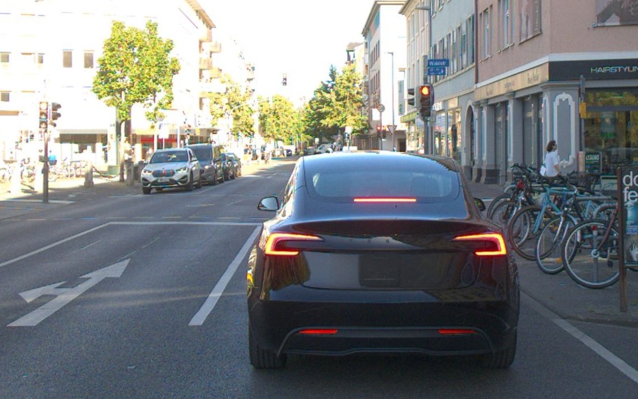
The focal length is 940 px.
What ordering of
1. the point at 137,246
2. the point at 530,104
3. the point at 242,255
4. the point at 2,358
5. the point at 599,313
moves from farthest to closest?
the point at 530,104 > the point at 137,246 > the point at 242,255 > the point at 599,313 > the point at 2,358

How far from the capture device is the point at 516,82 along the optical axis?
103 feet

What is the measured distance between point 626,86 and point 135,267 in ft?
61.5

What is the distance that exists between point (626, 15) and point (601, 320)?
19916mm

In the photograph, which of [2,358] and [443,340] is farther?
[2,358]

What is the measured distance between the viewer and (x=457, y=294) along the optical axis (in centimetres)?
571

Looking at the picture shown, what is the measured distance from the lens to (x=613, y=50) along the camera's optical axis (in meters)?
26.4

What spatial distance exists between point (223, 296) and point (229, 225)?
27.5 feet

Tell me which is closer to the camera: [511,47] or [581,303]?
[581,303]

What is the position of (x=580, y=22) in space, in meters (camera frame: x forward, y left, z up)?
(26.70, -7.59, 4.88)

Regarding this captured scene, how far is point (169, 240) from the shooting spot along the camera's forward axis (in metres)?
15.5

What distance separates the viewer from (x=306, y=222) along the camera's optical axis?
18.9 ft

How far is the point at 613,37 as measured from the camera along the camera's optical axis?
86.6ft

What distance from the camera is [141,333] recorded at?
25.9 ft

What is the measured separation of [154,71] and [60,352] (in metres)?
38.8

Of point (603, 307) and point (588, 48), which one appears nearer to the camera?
point (603, 307)

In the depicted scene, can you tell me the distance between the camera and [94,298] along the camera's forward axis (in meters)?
9.58

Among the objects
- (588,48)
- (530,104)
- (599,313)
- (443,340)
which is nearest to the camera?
(443,340)

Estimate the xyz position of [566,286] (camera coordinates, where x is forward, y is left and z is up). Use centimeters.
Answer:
(997, -264, -89)

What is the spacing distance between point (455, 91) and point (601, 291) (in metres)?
36.6

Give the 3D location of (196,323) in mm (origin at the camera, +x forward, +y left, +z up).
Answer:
(8220, 1055, -1024)

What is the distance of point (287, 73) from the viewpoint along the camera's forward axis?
6443 centimetres

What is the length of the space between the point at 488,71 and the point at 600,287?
2791 centimetres
